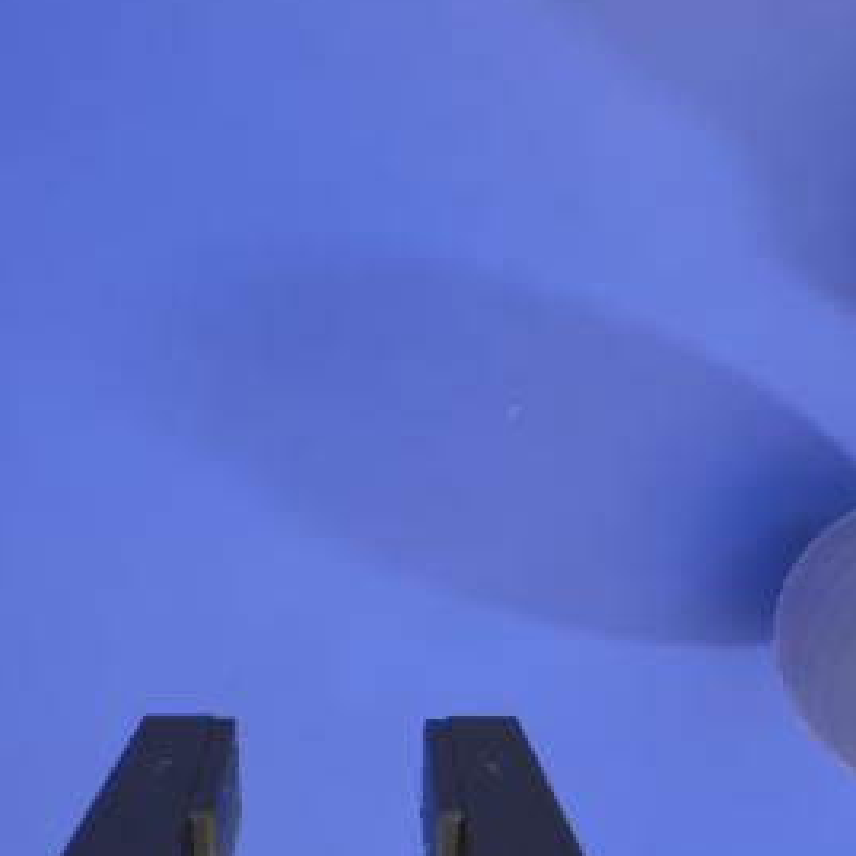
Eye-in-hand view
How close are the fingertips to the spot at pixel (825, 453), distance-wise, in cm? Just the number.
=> 16.2
